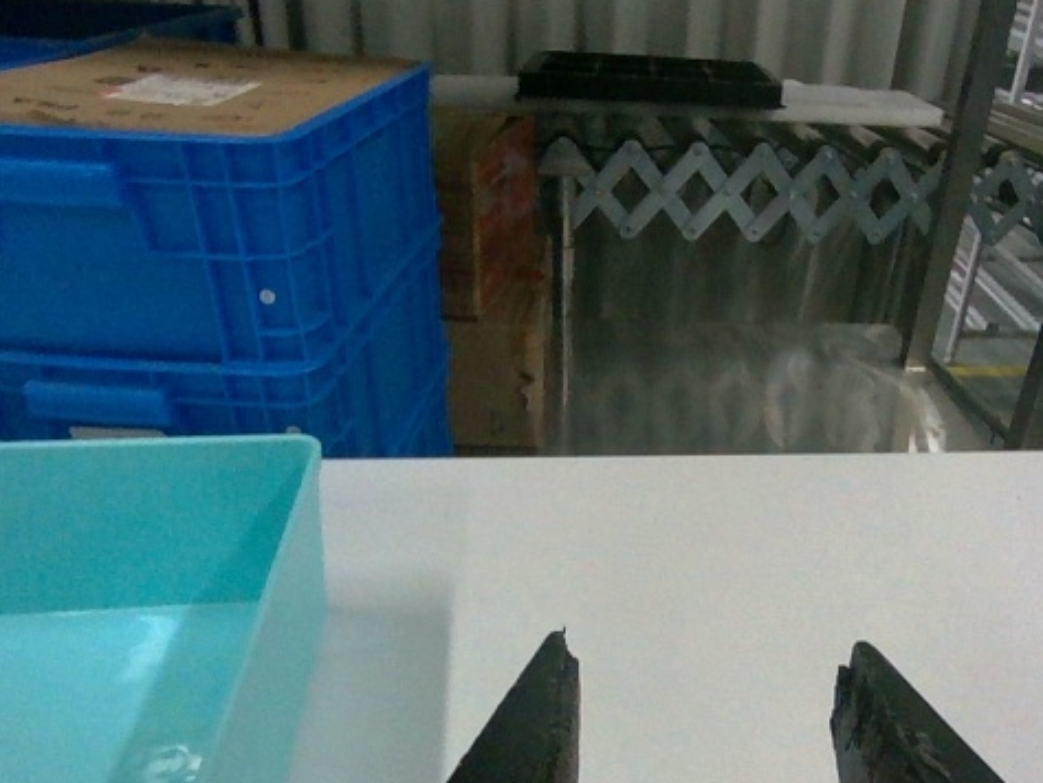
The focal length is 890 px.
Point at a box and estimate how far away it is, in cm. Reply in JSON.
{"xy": [487, 177], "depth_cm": 101.8}
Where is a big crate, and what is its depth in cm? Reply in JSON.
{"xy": [355, 396], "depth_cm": 72.0}
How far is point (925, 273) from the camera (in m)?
1.299
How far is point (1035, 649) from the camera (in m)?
0.497
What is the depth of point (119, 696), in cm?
42.1
